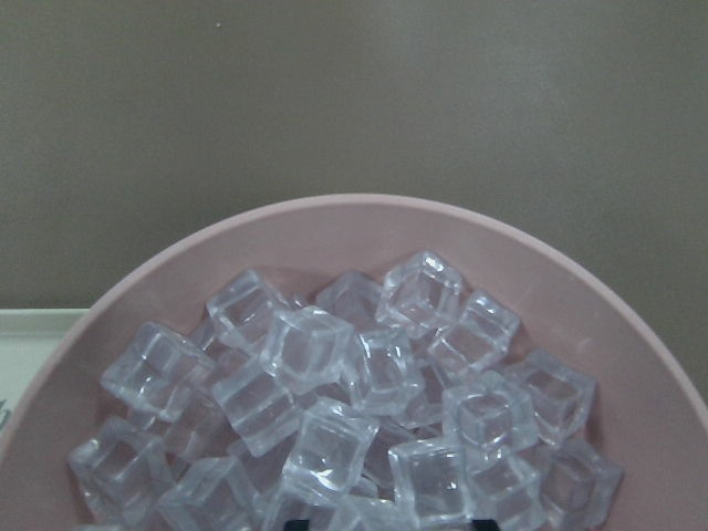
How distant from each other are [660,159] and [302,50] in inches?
8.27

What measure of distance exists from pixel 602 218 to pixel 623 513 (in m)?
0.153

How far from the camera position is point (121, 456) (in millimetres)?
159

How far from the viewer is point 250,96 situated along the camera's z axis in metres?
0.287

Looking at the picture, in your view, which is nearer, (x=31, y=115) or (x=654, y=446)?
(x=654, y=446)

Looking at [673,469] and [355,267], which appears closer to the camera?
[673,469]

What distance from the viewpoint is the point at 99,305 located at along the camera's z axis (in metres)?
0.145

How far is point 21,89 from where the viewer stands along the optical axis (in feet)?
0.928

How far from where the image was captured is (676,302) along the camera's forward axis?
257mm

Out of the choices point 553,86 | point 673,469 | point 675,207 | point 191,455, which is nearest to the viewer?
point 673,469

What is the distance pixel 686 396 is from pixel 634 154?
18.4 centimetres

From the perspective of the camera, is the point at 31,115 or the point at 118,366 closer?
the point at 118,366

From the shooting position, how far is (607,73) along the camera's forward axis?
0.300 meters

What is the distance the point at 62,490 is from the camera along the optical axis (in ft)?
0.501

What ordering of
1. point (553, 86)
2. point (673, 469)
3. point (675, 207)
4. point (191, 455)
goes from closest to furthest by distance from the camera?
point (673, 469) → point (191, 455) → point (675, 207) → point (553, 86)

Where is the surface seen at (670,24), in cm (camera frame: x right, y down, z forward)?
(19.4, -15.0, 31.4)

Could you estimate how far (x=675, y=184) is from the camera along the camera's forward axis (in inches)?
10.94

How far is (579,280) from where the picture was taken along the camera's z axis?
0.155m

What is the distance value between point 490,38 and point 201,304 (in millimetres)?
238

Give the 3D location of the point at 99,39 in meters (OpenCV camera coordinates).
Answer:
(-0.147, -0.132, 0.296)

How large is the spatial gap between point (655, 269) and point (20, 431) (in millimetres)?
276

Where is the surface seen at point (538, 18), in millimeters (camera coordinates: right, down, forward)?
(111, -152, 312)

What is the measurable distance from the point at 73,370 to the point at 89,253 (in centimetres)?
12.4
